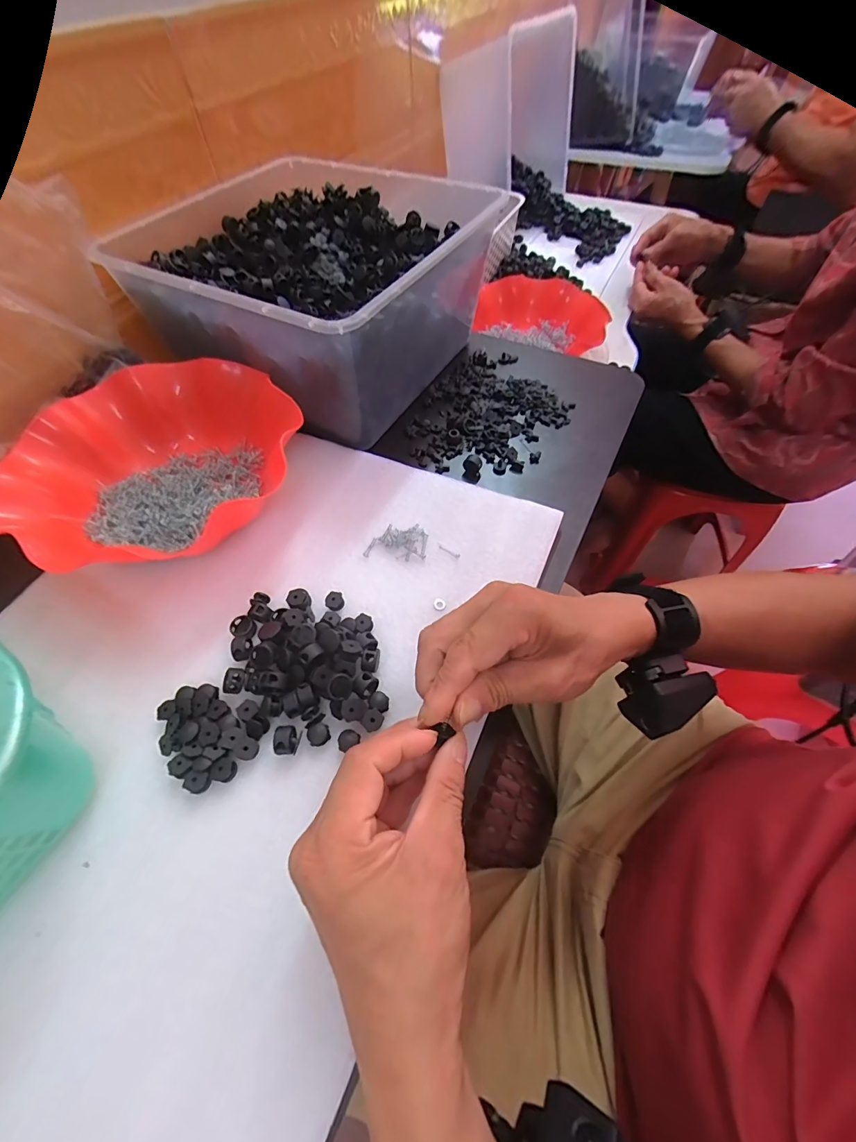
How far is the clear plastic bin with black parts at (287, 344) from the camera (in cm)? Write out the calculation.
Endpoints: (98, 241), (508, 241)
Physical size: about 44.2 cm
Size in the image = 508 - 98 = 410 px
Focal length: about 420 px
Distance = focal length * physical size / size in the image = 420 * 44.2 / 410 = 45.3 cm
